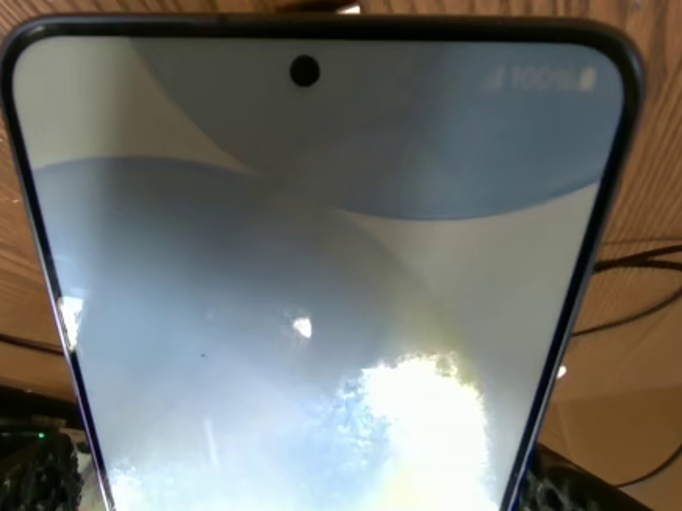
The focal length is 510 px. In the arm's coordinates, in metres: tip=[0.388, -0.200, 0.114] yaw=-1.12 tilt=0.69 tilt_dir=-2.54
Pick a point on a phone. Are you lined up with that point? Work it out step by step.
Phone: pixel (318, 185)
Going straight down, the gripper lands at: (292, 461)
Gap right in the picture: about 0.007 m
Gap up in the picture: about 0.048 m
Picture right, in the arm's axes = (cos(yaw), sin(yaw)) = (cos(-1.12), sin(-1.12)) = (0.436, -0.900)
Picture up, in the arm's axes = (-sin(yaw), cos(yaw)) = (0.900, 0.436)
Move = gap right * picture right + gap up * picture up = 0.007 * (0.436, -0.900) + 0.048 * (0.900, 0.436) = (0.046, 0.015) m
Goal = tip + move = (0.388, -0.200) + (0.046, 0.015) = (0.434, -0.185) m
Length of the move = sqrt(0.046^2 + 0.015^2) = 0.048 m
Lined up (within 0.02 m)? 0.048 >= 0.02, so no
